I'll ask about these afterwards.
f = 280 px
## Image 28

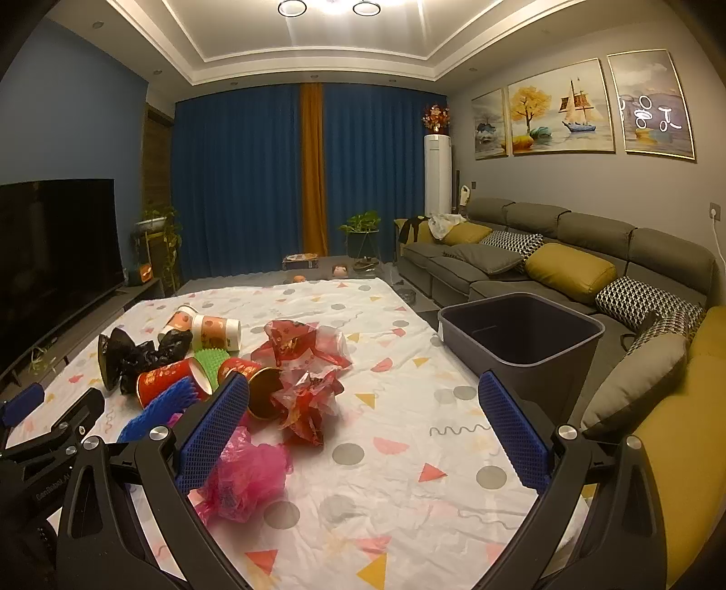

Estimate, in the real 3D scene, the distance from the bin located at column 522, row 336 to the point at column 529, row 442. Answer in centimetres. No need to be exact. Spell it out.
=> fifty-three centimetres
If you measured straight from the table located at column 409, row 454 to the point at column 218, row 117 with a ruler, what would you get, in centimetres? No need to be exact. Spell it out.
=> three hundred ninety-two centimetres
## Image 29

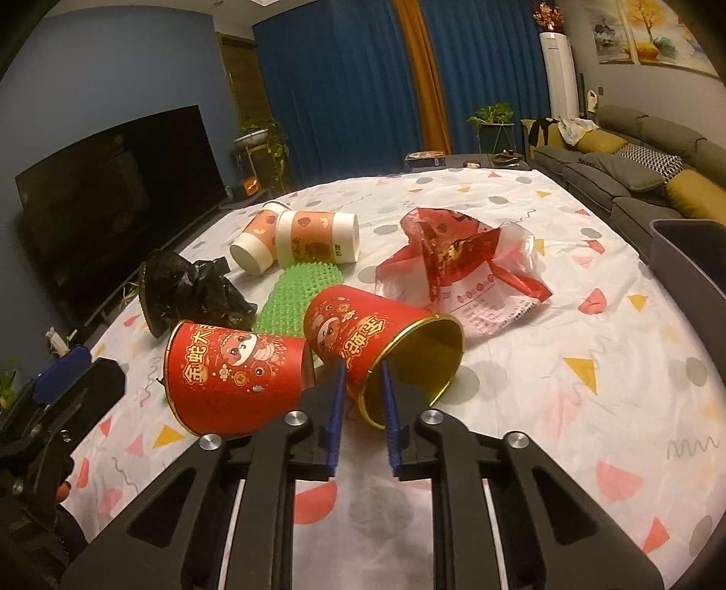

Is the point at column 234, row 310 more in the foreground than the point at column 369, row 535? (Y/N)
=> N
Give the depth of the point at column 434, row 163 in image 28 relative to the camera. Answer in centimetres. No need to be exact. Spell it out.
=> three hundred nineteen centimetres
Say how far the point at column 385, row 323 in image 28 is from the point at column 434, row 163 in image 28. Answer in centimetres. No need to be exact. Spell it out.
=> three hundred twenty-nine centimetres
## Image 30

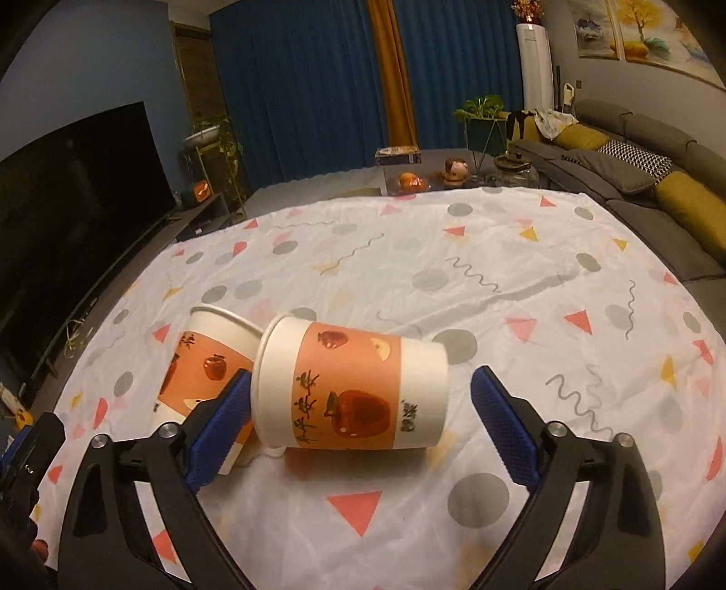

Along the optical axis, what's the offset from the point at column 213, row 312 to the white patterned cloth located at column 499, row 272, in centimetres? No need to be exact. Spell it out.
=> nine centimetres
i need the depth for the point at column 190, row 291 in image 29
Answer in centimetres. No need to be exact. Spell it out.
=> seventeen centimetres
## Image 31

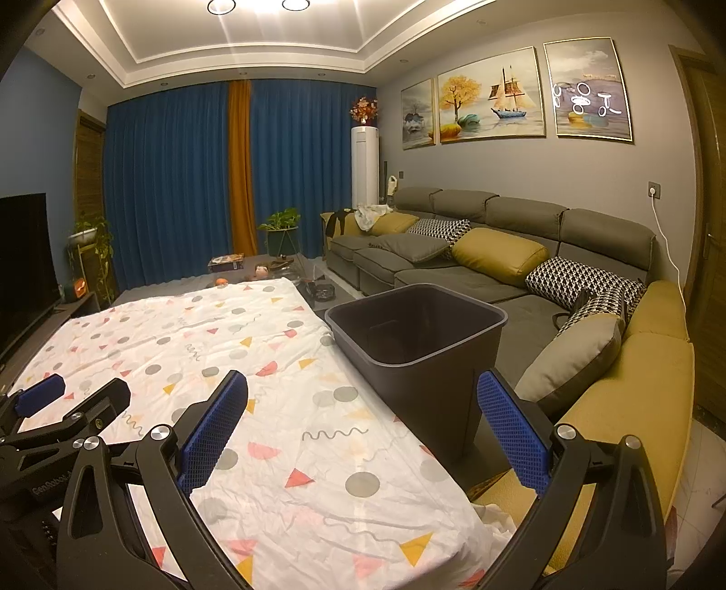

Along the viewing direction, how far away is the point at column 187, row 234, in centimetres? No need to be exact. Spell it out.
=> two hundred eighty-nine centimetres
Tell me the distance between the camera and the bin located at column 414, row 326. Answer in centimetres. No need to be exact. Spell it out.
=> fifty-eight centimetres
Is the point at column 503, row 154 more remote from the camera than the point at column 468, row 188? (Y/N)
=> N
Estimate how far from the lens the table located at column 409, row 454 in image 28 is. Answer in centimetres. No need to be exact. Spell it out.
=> twenty-six centimetres
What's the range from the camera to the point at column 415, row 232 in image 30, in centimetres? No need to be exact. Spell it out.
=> thirty centimetres
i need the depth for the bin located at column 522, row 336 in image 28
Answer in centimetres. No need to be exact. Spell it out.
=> fifty-two centimetres
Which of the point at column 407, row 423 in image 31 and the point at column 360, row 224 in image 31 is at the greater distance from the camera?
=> the point at column 360, row 224 in image 31
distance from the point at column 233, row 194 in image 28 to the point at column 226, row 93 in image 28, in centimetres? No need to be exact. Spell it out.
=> one hundred forty-five centimetres
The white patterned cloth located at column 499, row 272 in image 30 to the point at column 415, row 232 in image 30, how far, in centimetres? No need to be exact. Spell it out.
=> eleven centimetres
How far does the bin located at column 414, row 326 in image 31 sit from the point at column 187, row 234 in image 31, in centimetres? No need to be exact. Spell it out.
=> three hundred thirty-one centimetres
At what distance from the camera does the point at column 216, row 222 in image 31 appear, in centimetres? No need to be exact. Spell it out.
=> three hundred two centimetres
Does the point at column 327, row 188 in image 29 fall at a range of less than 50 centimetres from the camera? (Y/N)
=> N
